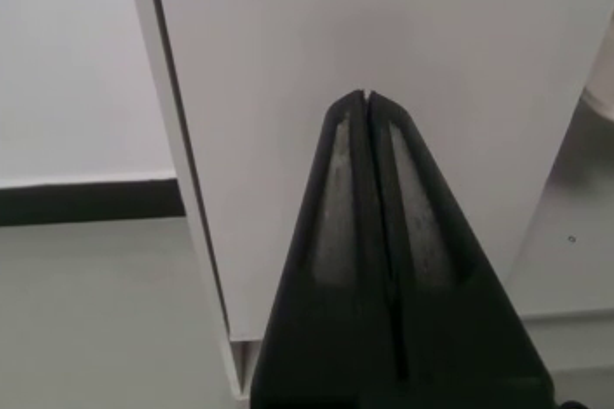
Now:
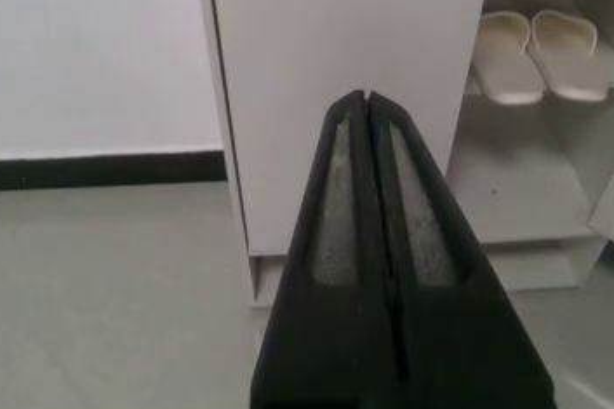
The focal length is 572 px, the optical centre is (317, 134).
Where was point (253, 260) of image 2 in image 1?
[235, 344]
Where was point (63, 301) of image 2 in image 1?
out of view
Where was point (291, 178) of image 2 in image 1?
[286, 242]
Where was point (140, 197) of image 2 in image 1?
[92, 239]
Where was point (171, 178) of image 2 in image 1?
[133, 213]
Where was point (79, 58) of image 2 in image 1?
out of view
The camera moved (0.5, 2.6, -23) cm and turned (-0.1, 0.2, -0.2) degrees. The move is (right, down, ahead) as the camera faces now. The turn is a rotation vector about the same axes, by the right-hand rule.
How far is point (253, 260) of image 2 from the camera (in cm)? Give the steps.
Match in image 1: (235, 344)
Lens distortion: small
With the camera's turn undone = (235, 344) rotated by (0.1, -0.2, 0.2) degrees = (232, 343)
Shift in y = 343 - 260 = 83 px
Pixels from centre = 343 - 134 = 209 px
Depth = (focal length × move down - pixels from centre × move ahead) / shift = (572 × 2.6 - 209 × (-23)) / 83 = (1487.2 - (-4807)) / 83 = 6294.2 / 83 = 75.8 cm
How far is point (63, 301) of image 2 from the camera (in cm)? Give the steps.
Match in image 1: out of view, so can't triangulate
Depth ≈ 84.0 cm
